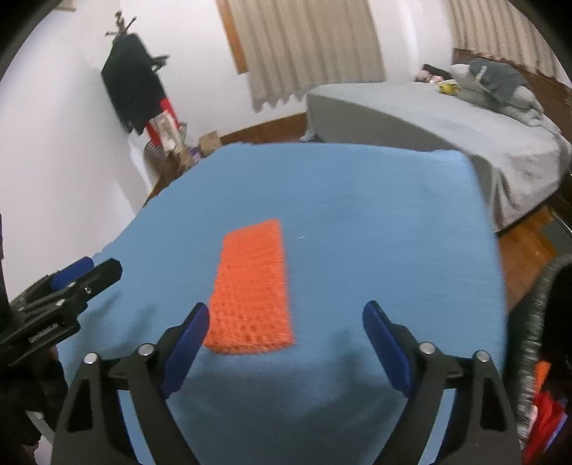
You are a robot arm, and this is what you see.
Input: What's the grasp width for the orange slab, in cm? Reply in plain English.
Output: To fit around the orange slab, the fingers should spread 6.2 centimetres.
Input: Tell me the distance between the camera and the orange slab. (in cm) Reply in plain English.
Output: From the viewpoint of this photo, the orange slab is 17.3 centimetres away.
